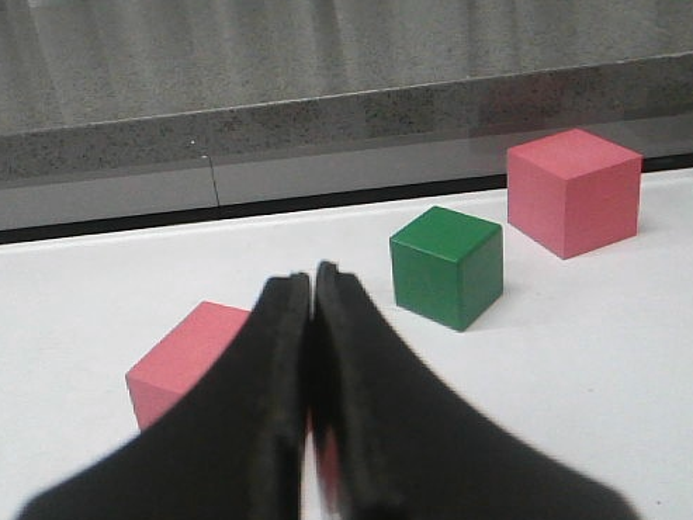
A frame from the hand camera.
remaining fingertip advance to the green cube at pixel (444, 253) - 25 centimetres
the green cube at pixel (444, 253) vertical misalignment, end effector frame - 11 centimetres down
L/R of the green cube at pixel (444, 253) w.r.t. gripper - right
